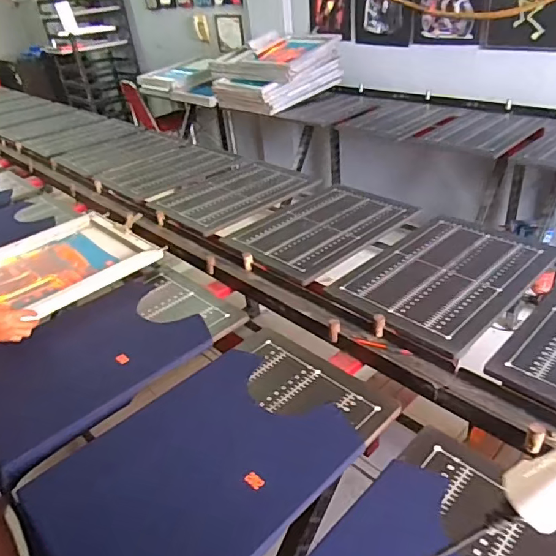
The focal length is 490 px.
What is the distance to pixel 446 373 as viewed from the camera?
3.337 ft

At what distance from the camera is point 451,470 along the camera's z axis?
0.83 m

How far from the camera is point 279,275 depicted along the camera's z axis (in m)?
1.44

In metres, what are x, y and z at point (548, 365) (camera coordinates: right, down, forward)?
(0.586, 0.188, 1.026)

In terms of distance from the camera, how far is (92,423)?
1.06 meters

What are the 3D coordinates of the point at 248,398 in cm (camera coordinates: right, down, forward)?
(-6.2, 25.6, 103.3)

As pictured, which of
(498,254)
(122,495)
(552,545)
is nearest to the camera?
(552,545)

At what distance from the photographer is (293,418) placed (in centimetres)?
97.2

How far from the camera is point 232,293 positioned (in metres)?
1.44

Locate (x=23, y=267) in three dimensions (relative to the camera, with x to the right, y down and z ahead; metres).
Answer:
(-0.795, -0.032, 1.553)

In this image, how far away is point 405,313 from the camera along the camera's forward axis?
122.6 centimetres

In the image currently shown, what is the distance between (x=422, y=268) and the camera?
1.42m

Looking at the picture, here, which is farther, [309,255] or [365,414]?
[309,255]

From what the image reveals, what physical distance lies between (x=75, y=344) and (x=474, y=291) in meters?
1.08

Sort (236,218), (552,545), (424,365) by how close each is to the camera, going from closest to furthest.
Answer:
(552,545) < (424,365) < (236,218)

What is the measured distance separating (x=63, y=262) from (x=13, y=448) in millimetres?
578

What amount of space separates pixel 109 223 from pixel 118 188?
468 mm

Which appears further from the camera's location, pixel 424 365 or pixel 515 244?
pixel 515 244

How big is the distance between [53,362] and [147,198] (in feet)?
3.29

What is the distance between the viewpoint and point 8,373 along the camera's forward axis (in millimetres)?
1299

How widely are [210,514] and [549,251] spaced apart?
3.848 ft

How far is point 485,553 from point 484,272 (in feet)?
2.67

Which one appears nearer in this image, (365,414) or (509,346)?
(365,414)
